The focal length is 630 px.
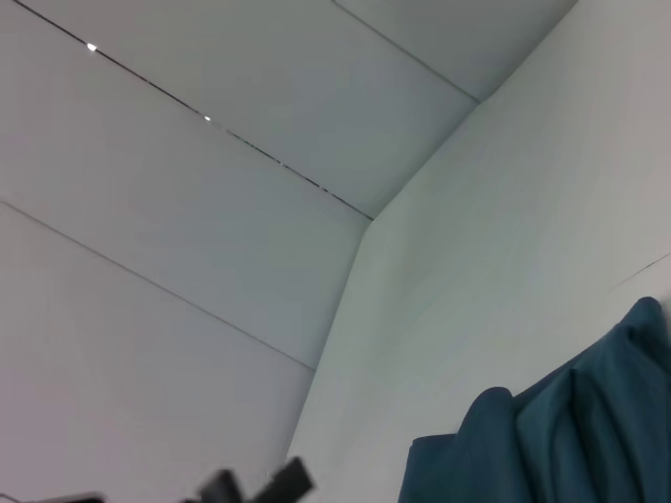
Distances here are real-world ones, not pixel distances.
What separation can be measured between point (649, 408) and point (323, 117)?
893 mm

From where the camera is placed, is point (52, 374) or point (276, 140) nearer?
point (52, 374)

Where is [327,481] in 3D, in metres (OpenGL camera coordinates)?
(-0.018, -0.279, -0.783)

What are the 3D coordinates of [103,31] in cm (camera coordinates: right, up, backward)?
(-43.8, 40.8, -117.7)

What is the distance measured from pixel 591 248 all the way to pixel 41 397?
762 millimetres

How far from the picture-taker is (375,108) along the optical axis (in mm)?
1110

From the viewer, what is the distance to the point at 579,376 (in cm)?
41.6

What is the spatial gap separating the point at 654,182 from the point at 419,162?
0.69 m

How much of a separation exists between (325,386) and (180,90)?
634mm

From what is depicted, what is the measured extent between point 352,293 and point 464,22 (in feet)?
1.59

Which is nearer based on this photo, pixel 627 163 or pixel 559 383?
pixel 559 383

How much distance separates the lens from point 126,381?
3.155 ft

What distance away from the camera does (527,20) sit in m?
0.92

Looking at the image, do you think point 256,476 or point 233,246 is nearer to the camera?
point 256,476

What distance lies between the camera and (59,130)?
1.12 m

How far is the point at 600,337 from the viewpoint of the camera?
456mm

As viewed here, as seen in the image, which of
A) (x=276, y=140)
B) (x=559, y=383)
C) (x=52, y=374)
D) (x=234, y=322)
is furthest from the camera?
(x=276, y=140)

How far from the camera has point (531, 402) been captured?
1.412ft

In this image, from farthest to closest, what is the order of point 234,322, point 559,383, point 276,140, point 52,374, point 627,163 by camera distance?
point 276,140
point 234,322
point 52,374
point 627,163
point 559,383

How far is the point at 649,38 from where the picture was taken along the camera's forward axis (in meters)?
0.63

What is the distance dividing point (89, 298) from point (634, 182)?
803 millimetres

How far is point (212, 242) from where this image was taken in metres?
1.14

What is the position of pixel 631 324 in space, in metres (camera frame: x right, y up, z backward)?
(0.190, -0.046, -0.421)
